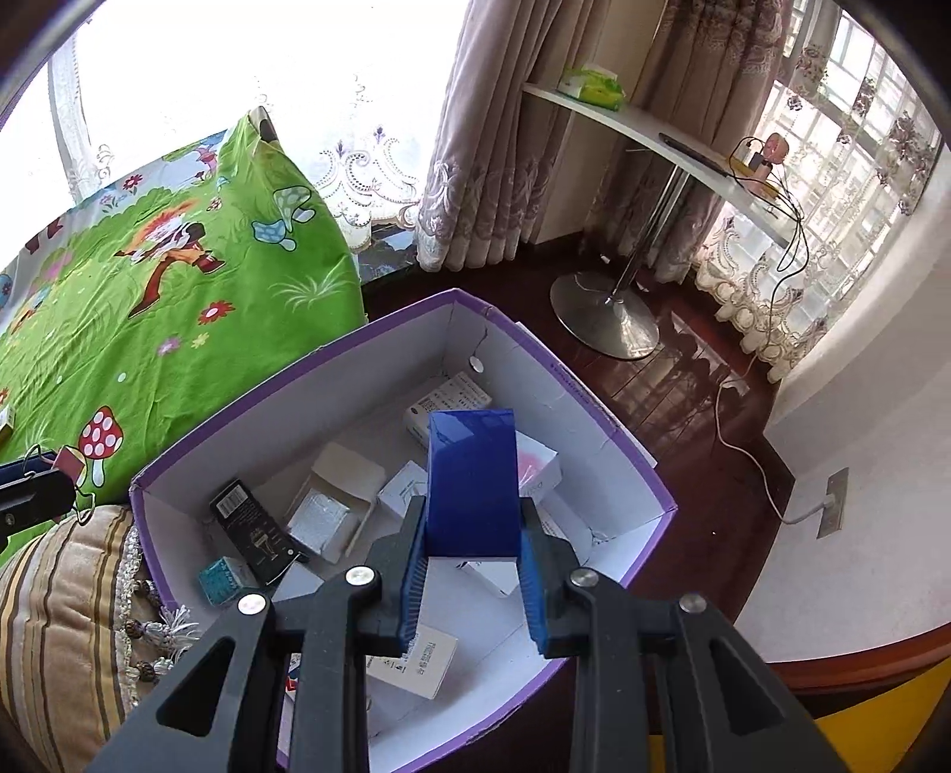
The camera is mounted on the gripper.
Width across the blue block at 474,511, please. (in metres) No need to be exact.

0.03 m

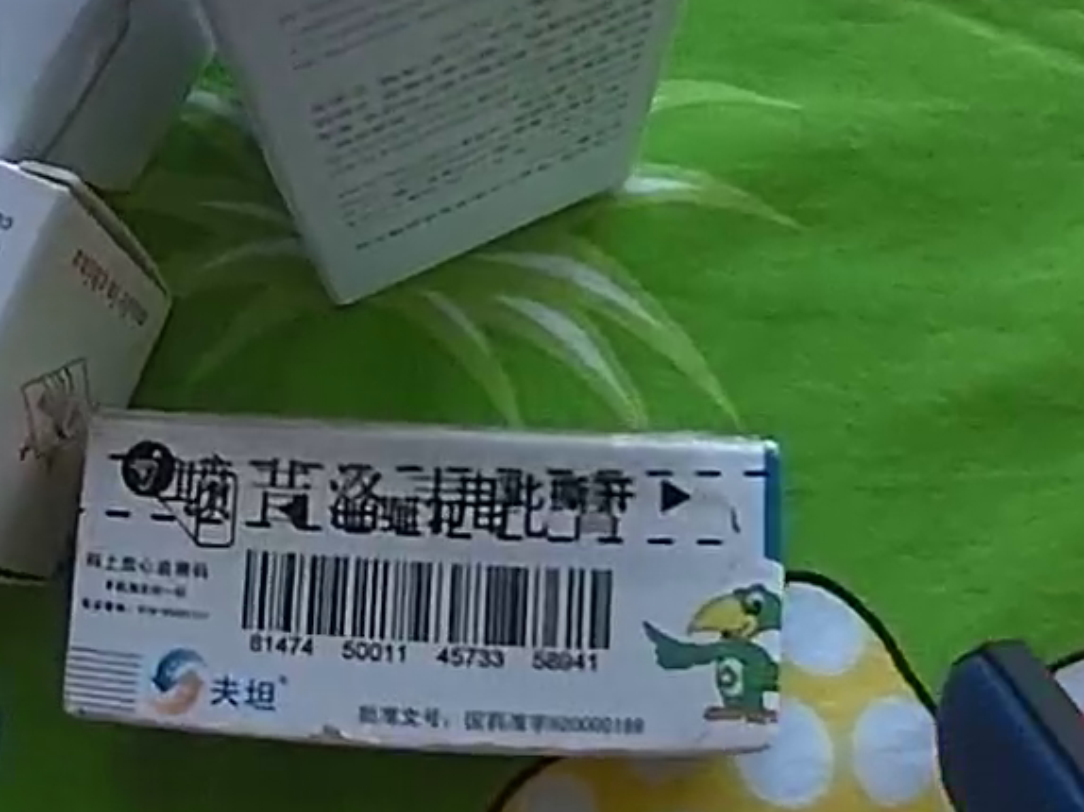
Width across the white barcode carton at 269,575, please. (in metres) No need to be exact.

0.03 m

